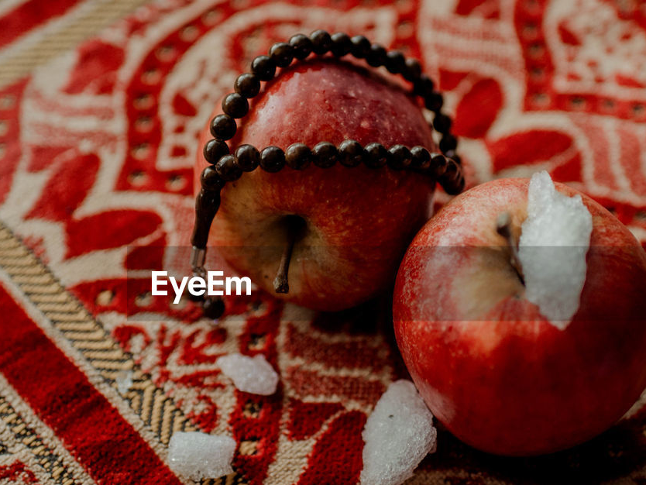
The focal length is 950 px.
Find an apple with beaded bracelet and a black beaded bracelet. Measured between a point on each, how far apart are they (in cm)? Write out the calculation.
Apple with beaded bracelet: at (322, 170), depth ~ 26.9 cm
Black beaded bracelet: at (321, 150), depth ~ 26.1 cm
Gap across the image ~ 0.5 cm
Depth gap = 26.9 - 26.1 = 0.8 cm
Distance = sqrt(gap across the image**2 + depth gap**2) = sqrt(0.5**2 + 0.8**2) = 0.9 cm
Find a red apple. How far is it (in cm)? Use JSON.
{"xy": [513, 338], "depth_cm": 24.3}
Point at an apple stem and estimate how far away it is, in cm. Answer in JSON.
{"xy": [286, 259], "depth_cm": 28.5}
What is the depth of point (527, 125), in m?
0.350
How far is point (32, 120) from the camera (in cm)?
36.0
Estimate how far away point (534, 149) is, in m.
0.344
